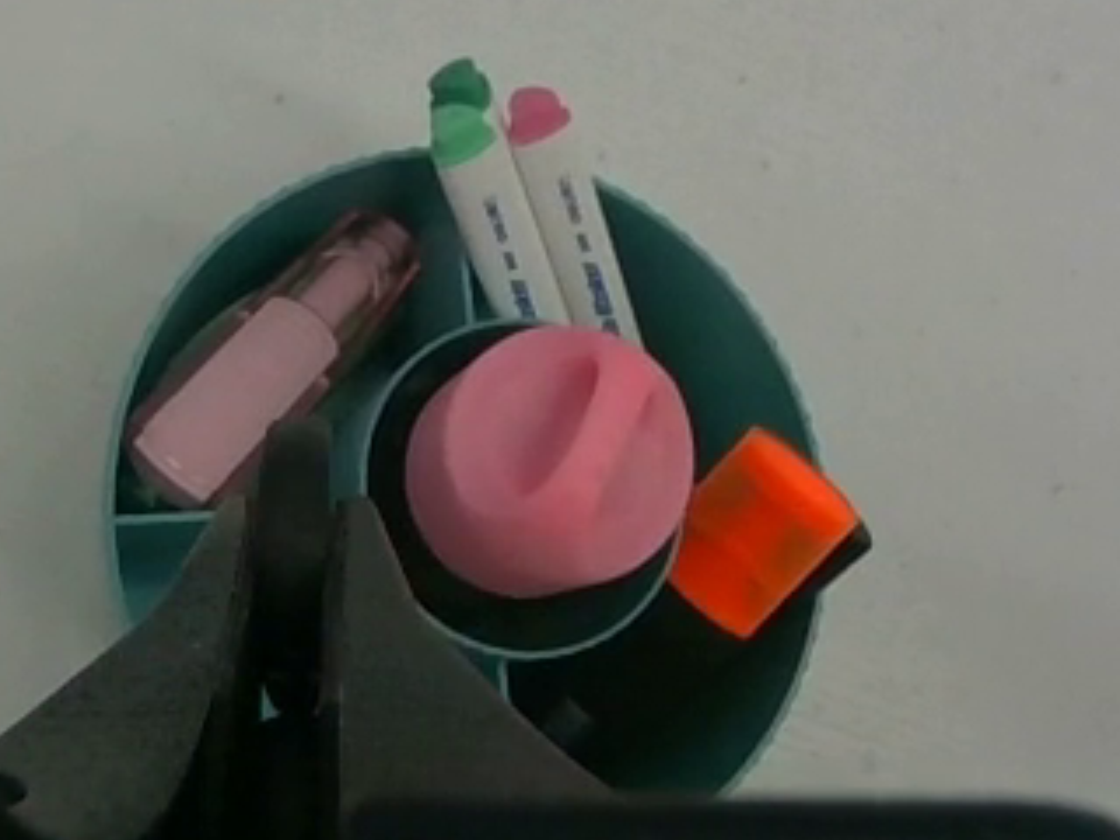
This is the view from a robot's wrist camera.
Next: the thick pink-capped tube seen at (544,456) or the round teal organizer seen at (162,323), which is closer to the camera? Reply in plain English.
Answer:
It's the thick pink-capped tube.
How much jaw opening does the thick pink-capped tube seen at (544,456) require? Round it. Reply in plain English.
Answer:
That'd be about 5 cm.
Looking at this photo, what's the depth of the orange-capped highlighter seen at (768,526)? Round it. Reply in plain English.
Answer:
Close to 26 cm.
